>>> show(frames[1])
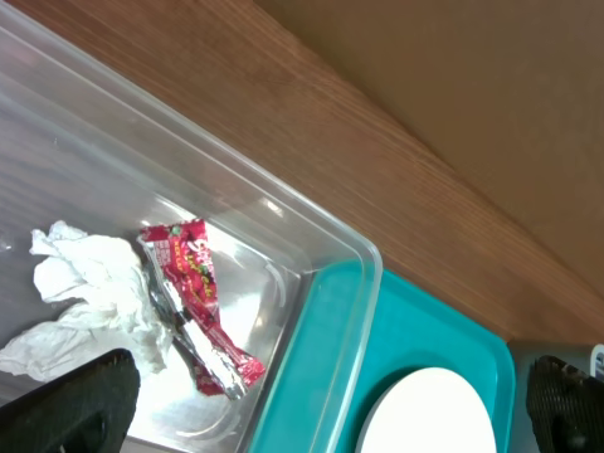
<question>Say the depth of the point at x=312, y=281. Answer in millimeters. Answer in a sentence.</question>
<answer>It's about 365 mm away.</answer>
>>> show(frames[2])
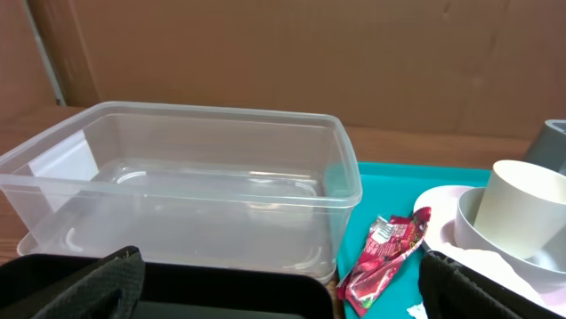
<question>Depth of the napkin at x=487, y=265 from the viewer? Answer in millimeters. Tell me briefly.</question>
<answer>Approximately 245 mm.</answer>
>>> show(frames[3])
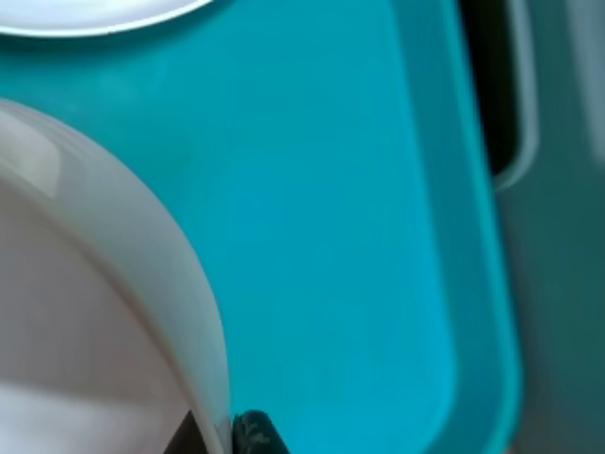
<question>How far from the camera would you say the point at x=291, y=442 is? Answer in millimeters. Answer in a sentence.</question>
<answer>The depth is 197 mm.</answer>
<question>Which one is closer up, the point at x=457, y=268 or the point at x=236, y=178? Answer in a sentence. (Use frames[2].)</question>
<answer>The point at x=457, y=268 is the nearer one.</answer>
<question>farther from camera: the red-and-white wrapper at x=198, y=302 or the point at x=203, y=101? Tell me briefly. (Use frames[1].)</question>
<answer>Probably the point at x=203, y=101.</answer>
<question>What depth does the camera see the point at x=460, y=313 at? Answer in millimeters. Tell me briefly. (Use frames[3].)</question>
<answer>Roughly 218 mm.</answer>
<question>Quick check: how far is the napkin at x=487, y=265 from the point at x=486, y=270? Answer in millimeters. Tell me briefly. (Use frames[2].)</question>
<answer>Somewhere around 5 mm.</answer>
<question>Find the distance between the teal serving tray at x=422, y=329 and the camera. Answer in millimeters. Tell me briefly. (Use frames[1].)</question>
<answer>Roughly 433 mm from the viewpoint.</answer>
